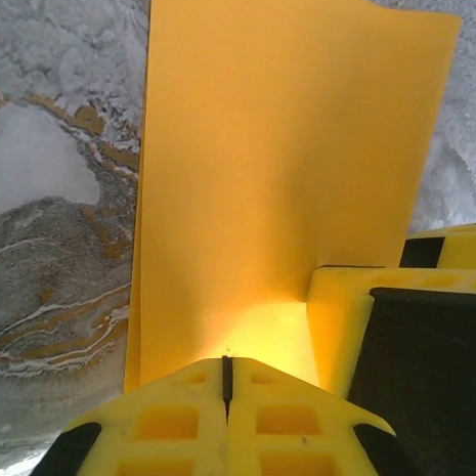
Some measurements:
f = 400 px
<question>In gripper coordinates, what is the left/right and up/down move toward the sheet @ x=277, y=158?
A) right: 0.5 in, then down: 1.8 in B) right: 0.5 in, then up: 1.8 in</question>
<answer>B)</answer>
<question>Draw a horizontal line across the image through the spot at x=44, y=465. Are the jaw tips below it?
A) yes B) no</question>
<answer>B)</answer>
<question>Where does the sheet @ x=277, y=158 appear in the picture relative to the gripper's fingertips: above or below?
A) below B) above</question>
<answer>B)</answer>
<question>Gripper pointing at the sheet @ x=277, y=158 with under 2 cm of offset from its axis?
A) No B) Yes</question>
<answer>A)</answer>
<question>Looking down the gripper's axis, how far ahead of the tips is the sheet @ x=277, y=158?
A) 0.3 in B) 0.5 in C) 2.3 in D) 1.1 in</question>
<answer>D)</answer>
